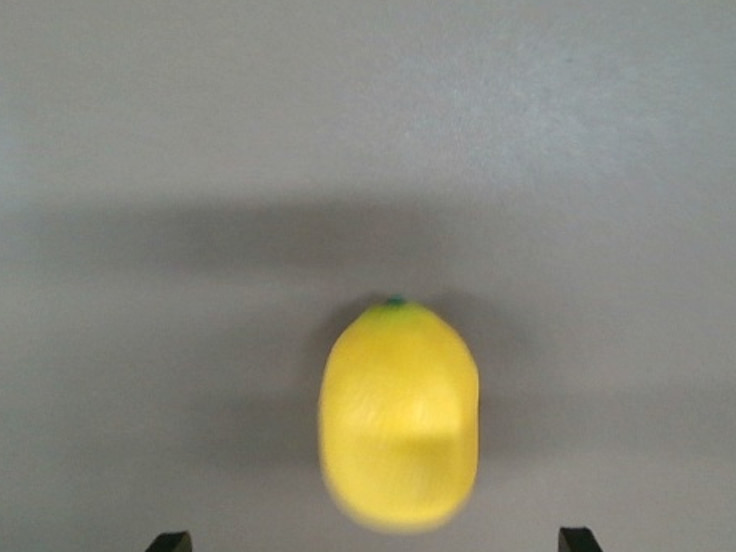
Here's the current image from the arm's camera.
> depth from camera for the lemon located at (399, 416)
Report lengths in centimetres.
Maybe 20.9 cm.
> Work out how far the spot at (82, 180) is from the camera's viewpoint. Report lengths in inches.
Close to 10.3 in.
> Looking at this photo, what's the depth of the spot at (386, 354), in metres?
The depth is 0.213 m.
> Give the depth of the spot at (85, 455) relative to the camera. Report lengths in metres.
Its depth is about 0.282 m.
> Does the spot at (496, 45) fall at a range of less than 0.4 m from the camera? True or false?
True.
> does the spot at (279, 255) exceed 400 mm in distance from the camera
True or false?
False.
